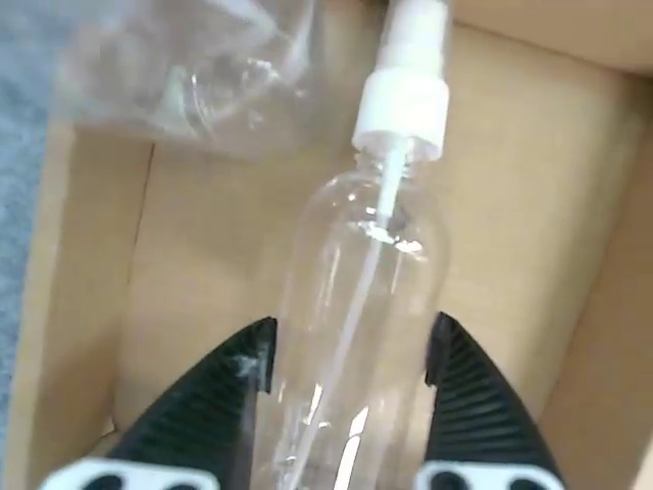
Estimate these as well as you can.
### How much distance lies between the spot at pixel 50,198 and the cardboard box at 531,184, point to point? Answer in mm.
126 mm or so.

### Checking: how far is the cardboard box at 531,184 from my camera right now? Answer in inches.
Somewhere near 5.5 in.

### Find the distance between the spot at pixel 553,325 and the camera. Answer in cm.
Maybe 14.6 cm.

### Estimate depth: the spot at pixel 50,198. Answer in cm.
That's 9.7 cm.

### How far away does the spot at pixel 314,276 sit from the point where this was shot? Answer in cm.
The camera is 13.2 cm from the spot at pixel 314,276.

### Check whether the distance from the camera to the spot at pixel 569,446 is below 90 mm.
No

